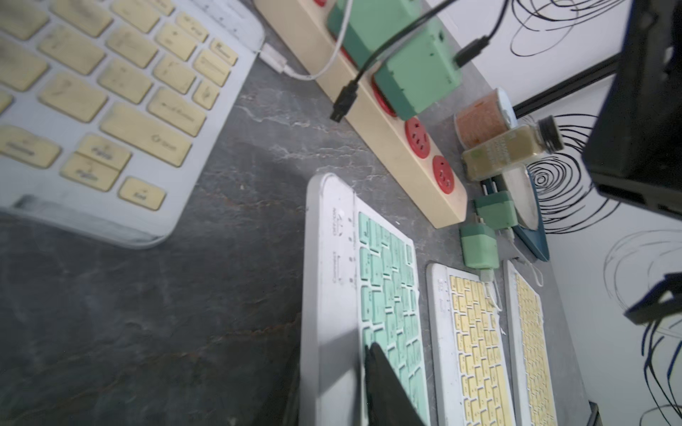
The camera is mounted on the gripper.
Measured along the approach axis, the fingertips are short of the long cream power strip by thirteen centimetres.
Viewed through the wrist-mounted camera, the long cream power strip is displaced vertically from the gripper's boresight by thirteen centimetres up.
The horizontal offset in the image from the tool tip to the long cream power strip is three centimetres left.
